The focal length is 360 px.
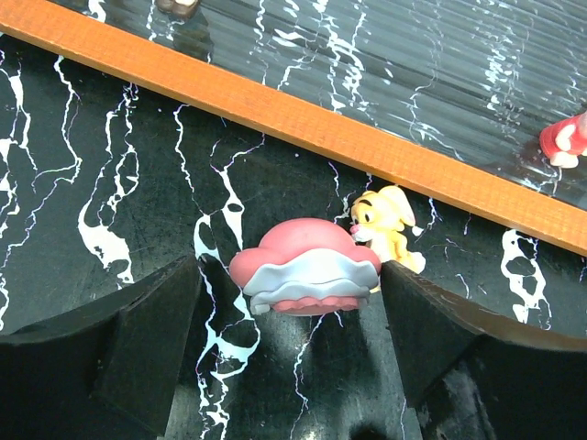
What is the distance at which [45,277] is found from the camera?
162mm

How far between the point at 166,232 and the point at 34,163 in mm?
72

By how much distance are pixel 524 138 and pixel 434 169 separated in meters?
0.082

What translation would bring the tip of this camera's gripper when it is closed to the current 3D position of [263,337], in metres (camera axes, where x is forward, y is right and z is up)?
(0.020, -0.013, -0.035)

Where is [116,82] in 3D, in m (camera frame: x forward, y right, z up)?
(0.186, -0.094, 0.074)

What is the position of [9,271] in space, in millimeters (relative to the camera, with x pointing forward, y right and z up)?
(161, -129, -22)

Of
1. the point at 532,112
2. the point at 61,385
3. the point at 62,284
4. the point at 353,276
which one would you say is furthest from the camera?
the point at 532,112

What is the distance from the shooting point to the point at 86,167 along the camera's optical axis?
17.5 centimetres

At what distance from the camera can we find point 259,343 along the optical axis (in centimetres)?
16.9

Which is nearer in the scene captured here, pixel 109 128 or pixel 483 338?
pixel 483 338

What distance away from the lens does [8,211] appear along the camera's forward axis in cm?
16.6

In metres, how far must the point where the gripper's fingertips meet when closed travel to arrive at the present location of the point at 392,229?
0.053

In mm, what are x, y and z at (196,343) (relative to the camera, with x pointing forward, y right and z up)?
(165, -45, -56)

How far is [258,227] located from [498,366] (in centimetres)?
12.9

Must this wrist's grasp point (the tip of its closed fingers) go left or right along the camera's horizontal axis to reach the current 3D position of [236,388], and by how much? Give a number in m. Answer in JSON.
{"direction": "left", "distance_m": 0.025}

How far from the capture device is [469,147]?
0.668 feet

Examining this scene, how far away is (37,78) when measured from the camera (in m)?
0.181

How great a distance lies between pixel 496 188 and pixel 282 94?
0.377 ft

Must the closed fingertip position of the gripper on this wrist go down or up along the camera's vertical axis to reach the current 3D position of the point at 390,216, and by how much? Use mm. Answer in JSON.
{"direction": "up", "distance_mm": 22}

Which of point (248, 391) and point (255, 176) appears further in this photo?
point (255, 176)

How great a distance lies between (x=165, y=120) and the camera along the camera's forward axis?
185 millimetres

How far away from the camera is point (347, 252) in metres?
0.128

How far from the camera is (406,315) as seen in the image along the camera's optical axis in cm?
11.7

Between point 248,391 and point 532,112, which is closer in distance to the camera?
point 248,391

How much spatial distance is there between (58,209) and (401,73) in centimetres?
19.8

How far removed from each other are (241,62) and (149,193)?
0.290 ft

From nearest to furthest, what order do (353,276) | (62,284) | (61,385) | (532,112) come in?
1. (61,385)
2. (353,276)
3. (62,284)
4. (532,112)
